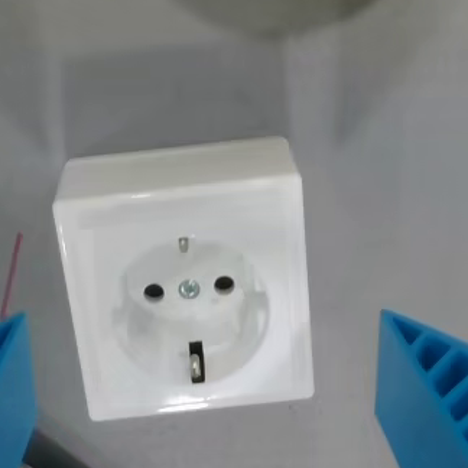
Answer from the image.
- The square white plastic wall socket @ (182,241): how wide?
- Approx. 60 mm.
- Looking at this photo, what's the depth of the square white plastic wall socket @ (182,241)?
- Approx. 217 mm.
